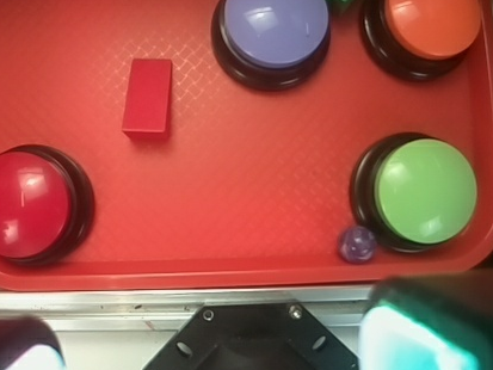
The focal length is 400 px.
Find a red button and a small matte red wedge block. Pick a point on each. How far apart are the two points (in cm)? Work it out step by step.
Red button: at (23, 204), depth ≈ 25.6 cm
Small matte red wedge block: at (148, 97), depth ≈ 27.3 cm
Difference in the image plane ≈ 10.9 cm
Depth difference = 27.3 - 25.6 = 1.7 cm
Straight-line distance = sqrt(difference in the image plane^2 + depth difference^2) = sqrt(10.9^2 + 1.7^2) = 11.0 cm
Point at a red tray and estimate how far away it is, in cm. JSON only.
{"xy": [72, 16], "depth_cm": 29.2}
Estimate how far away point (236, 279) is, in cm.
27.7
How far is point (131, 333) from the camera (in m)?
0.28
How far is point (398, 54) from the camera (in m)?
0.28
